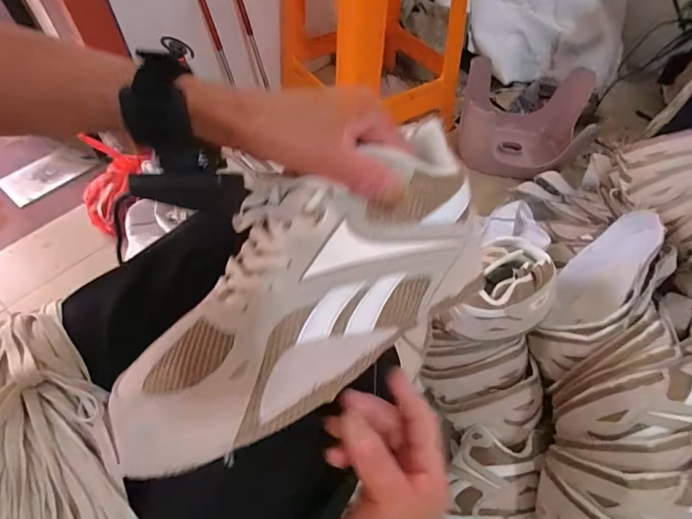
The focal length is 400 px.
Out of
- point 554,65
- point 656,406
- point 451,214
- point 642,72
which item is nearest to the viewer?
point 451,214

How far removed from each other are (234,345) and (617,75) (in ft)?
4.130

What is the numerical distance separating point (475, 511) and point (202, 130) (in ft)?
1.832

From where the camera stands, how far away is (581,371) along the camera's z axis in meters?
0.498

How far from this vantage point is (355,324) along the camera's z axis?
22.9 centimetres

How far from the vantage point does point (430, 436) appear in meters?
0.235

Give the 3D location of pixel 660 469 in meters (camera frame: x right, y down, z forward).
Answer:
(0.306, 0.205, 0.393)

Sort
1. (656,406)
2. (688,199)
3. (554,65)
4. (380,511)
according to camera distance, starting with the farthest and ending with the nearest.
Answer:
(554,65) → (688,199) → (656,406) → (380,511)

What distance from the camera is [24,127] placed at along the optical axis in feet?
0.728

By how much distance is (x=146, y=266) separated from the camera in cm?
33.9

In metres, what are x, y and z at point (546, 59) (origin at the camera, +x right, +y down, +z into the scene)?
(0.602, -0.602, 1.212)

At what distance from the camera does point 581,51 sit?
1.211 meters

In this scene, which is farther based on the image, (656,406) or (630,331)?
(630,331)

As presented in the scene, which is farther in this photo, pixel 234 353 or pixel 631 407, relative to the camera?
pixel 631 407

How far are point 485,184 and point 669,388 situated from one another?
62.9 cm

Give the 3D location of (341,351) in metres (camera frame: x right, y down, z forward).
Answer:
(-0.003, 0.052, 0.228)

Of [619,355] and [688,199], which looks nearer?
[619,355]

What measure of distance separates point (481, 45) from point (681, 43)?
0.464 m

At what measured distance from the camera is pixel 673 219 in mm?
583

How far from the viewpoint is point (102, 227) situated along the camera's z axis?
0.835 m

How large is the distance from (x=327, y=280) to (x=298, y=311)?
0.078ft

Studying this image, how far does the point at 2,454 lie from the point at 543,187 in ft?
2.970

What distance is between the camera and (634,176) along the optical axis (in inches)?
25.35
